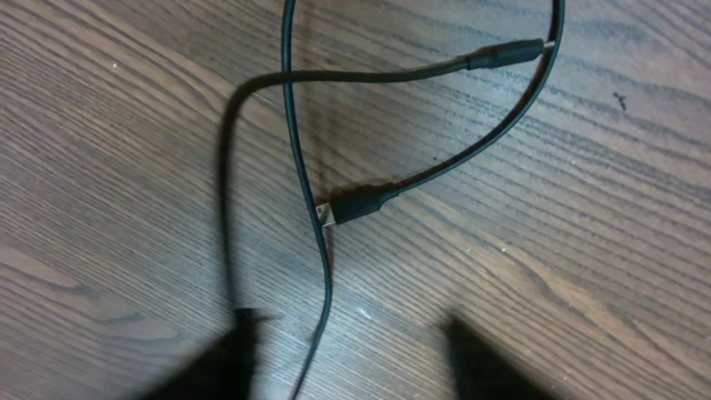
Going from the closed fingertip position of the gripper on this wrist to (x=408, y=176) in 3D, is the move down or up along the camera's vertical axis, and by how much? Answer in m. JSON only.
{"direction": "up", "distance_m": 0.047}

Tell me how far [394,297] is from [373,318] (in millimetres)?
20

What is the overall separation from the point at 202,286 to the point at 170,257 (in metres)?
0.026

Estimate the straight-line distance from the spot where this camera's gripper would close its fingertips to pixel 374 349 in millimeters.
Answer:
149

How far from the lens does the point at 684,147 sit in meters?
0.183

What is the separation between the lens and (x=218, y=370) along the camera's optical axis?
62mm

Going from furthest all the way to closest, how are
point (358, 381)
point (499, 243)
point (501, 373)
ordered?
point (358, 381) > point (499, 243) > point (501, 373)

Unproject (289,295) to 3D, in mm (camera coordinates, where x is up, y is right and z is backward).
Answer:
(-58, -41, -223)

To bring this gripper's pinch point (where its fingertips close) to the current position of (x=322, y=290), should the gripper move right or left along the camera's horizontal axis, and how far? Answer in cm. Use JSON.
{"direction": "left", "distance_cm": 2.0}

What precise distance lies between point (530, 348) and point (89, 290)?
0.285 metres

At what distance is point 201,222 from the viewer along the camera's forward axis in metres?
0.214

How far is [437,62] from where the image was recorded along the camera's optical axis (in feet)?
0.590

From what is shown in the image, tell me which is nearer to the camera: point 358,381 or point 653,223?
point 653,223

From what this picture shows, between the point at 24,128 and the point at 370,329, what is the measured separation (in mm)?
234

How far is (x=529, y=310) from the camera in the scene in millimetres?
215

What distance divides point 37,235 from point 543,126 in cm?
30.5

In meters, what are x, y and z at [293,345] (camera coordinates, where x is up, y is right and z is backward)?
(-0.094, -0.041, -0.234)

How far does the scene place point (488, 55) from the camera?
175 mm

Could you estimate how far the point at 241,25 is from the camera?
18.1cm

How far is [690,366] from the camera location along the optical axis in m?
0.219

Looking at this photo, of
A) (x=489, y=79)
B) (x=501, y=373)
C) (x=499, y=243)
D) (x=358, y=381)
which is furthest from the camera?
(x=358, y=381)

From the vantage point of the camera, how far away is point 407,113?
0.188 metres

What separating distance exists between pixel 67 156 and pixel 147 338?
126mm

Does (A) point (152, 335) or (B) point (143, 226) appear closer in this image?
(B) point (143, 226)

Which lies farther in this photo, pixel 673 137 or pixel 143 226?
pixel 143 226

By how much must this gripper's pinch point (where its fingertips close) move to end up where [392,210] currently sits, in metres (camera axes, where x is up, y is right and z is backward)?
(0.028, 0.021, -0.108)

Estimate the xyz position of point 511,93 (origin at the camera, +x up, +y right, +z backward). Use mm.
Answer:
(54, 78, -182)
